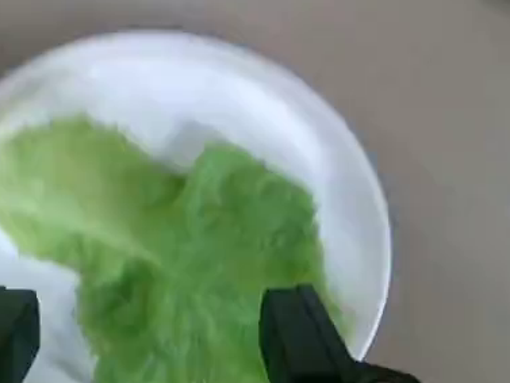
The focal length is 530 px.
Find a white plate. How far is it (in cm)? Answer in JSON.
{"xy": [180, 89], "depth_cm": 20.3}
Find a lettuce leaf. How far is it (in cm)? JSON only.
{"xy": [175, 255], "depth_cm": 21.2}
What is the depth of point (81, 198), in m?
0.206
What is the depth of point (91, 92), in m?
0.201
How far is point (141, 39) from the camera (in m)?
0.191
